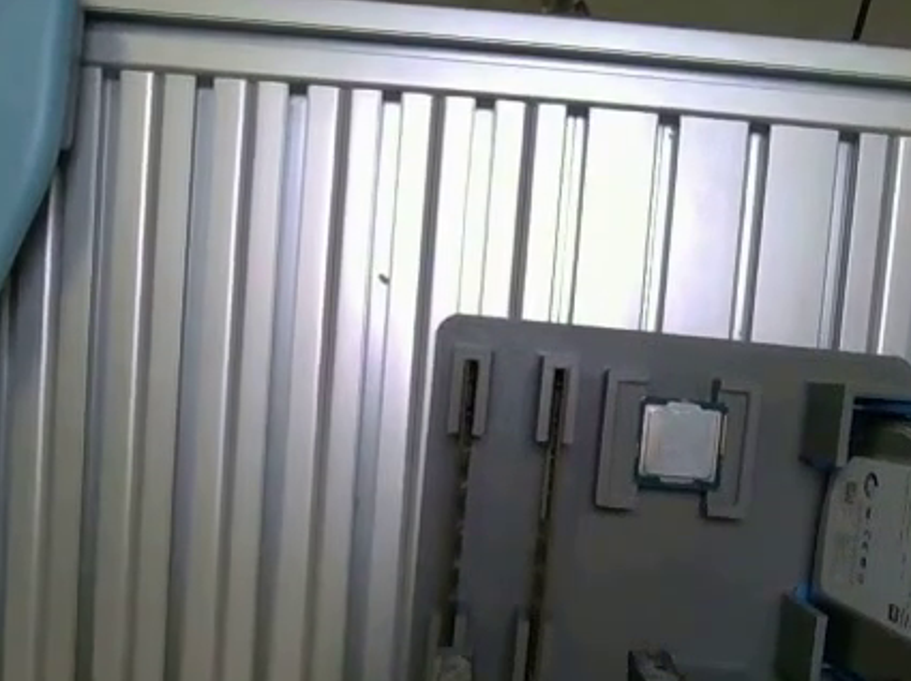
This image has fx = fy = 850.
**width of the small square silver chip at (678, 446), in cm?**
3.4

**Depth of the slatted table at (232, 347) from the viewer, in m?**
0.364

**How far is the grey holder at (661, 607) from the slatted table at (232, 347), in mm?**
216

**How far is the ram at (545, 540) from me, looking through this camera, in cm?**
35.8

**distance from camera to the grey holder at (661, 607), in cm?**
36.5

